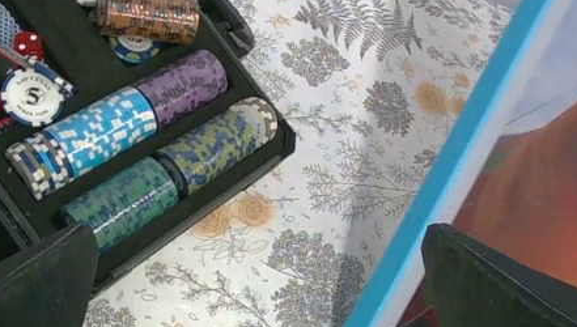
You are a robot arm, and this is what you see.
<question>The spot at (479, 106) is how far from the camera (m)?</question>
<answer>0.439 meters</answer>
<question>which of the spot at (334, 223) and the spot at (208, 211) does the camera see from farther away</question>
<answer>the spot at (334, 223)</answer>
<question>what depth is the spot at (401, 80) at
Measure in m.</question>
<answer>0.597 meters</answer>
